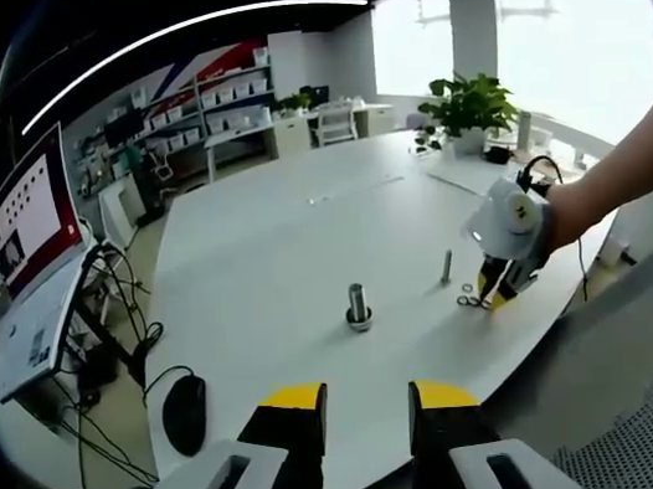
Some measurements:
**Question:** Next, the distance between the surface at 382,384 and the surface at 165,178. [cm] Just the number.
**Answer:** 498.7

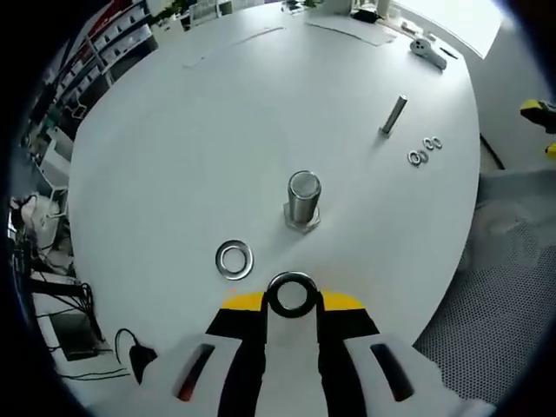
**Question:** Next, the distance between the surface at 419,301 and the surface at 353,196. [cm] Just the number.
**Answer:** 13.5

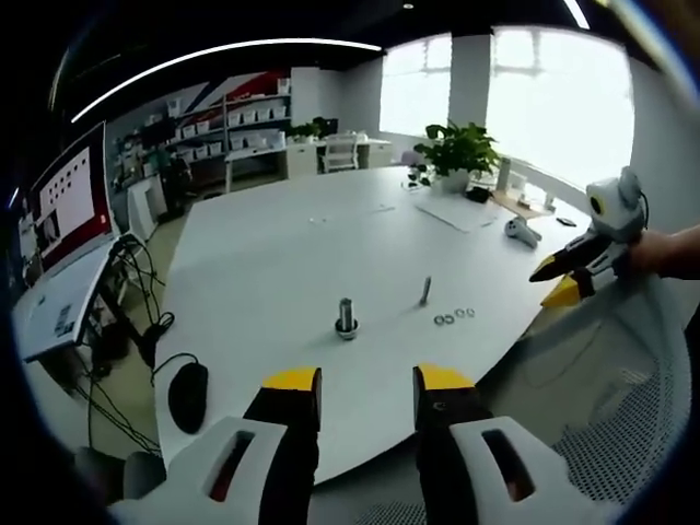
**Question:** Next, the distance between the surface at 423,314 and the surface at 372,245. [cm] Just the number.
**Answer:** 24.8

